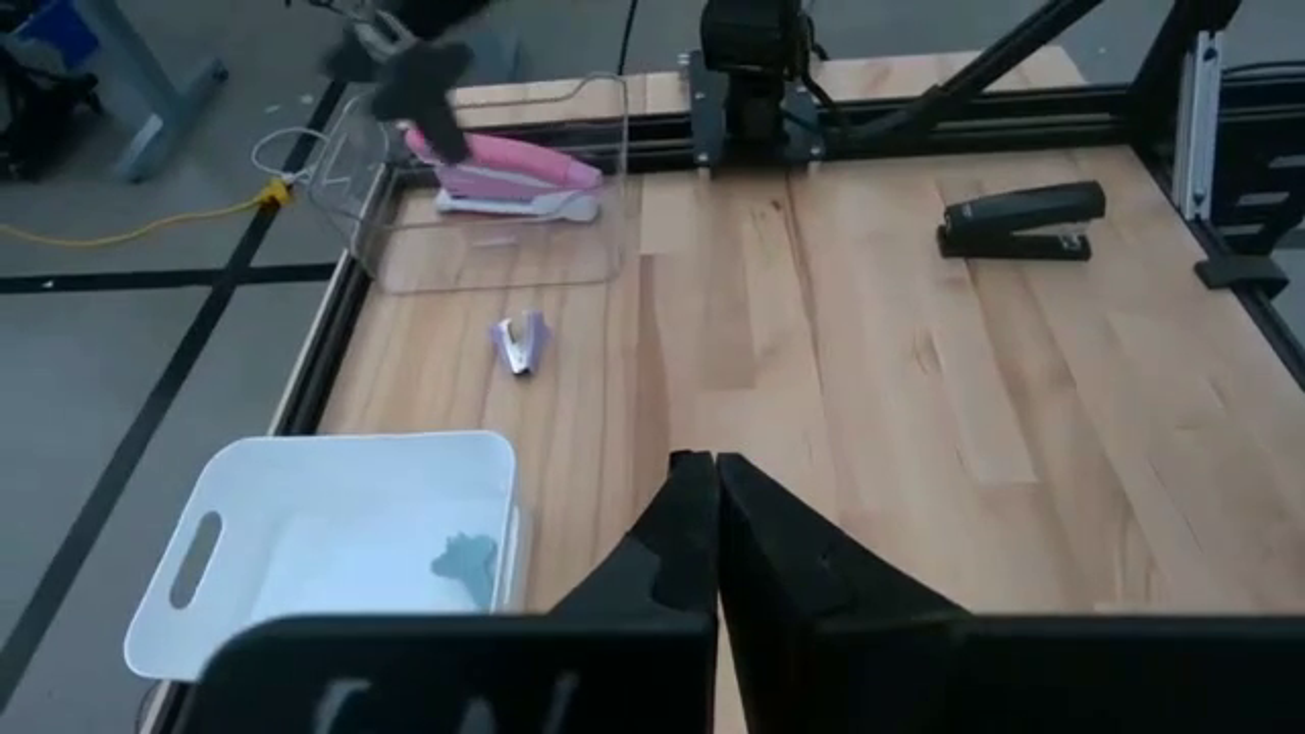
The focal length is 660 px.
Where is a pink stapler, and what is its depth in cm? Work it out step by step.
Location: (518, 180)
Edges: (438, 171), (600, 184)
Size in the image = √((600 - 438)² + (184 - 171)²) = 163 px
Real size ≈ 15.2 cm
Distance = focal length · real size / size in the image = 660 · 15.2 / 163 = 61.5 cm
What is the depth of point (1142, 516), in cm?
41.8
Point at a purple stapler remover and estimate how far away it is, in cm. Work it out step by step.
Location: (518, 343)
Edges: (501, 354), (548, 330)
Size in the image = √((548 - 501)² + (354 - 330)²) = 53 px
Real size ≈ 4.2 cm
Distance = focal length · real size / size in the image = 660 · 4.2 / 53 = 52.3 cm
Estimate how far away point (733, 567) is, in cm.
8.7
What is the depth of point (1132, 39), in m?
0.649
